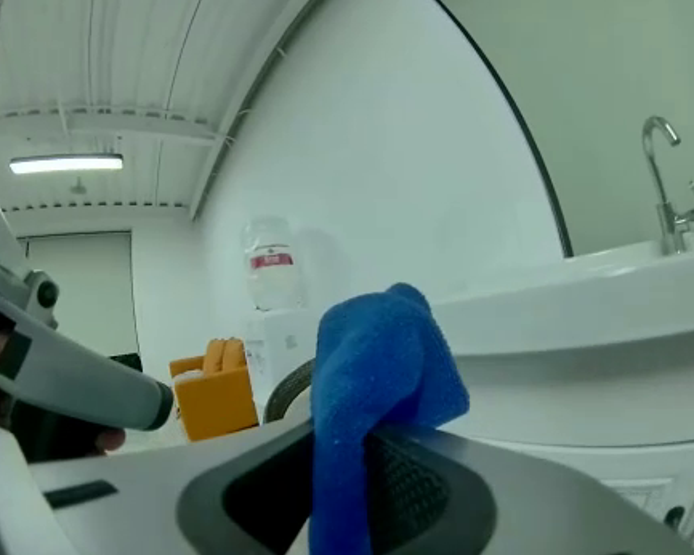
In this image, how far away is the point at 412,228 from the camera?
2.662 feet

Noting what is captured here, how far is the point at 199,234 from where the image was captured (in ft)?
12.12

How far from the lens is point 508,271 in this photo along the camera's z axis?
1.940ft

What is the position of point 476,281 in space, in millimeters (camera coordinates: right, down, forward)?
(377, 7, 657)

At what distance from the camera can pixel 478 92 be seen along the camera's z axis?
607 millimetres

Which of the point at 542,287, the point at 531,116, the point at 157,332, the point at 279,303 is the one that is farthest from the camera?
the point at 157,332

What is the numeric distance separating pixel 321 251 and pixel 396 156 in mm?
559

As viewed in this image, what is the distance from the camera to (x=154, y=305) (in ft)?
10.09

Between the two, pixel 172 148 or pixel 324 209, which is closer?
pixel 324 209

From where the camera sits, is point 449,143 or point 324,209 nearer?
point 449,143

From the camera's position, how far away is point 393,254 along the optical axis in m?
0.87

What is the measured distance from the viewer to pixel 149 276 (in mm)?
3130

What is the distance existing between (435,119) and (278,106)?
53.49 inches

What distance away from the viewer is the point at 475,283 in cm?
66.0

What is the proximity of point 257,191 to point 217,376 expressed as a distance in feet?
4.50

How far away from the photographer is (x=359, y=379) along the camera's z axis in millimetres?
90

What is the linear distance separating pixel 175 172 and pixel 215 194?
83.4cm

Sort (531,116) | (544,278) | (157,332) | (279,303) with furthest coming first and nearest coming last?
(157,332) > (279,303) > (531,116) > (544,278)

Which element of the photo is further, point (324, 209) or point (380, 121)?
point (324, 209)

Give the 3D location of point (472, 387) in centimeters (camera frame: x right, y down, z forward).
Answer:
(12.0, 10.3, 20.2)

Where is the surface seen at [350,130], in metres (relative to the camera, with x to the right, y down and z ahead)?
(0.017, -0.671, 1.026)

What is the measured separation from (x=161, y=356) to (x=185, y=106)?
3.29m

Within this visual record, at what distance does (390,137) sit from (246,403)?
1678 millimetres
